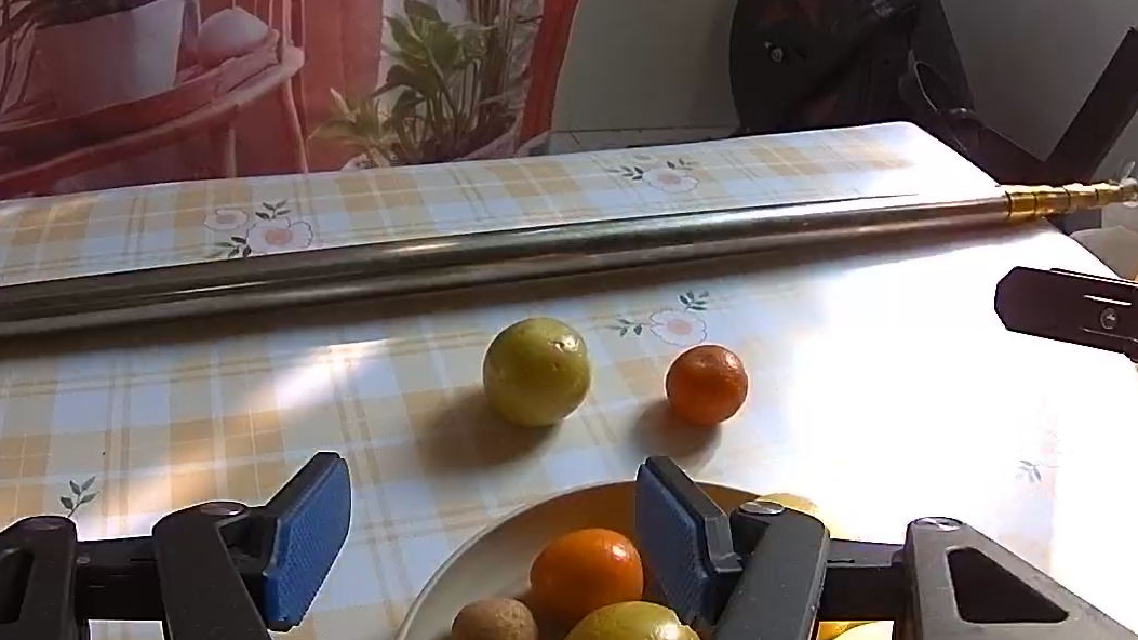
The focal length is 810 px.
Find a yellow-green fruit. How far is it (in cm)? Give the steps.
Pixel: (536, 365)
Opposite edges: (537, 317), (537, 426)
Span in the image = 426 - 317 = 109 px
Real span ≈ 4.6 cm
Distance = focal length * real span / span in the image = 810 * 4.6 / 109 = 34.2 cm
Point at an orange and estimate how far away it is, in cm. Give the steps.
Pixel: (705, 380)
Opposite edges: (665, 385), (747, 385)
Span in the image = 747 - 665 = 82 px
Real span ≈ 3.7 cm
Distance = focal length * real span / span in the image = 810 * 3.7 / 82 = 36.5 cm
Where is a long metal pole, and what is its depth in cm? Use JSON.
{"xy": [578, 248], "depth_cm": 43.0}
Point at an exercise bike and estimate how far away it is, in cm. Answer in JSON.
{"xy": [842, 34], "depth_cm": 120.6}
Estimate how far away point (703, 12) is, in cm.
155.5
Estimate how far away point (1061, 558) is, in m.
0.294
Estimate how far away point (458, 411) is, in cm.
35.6
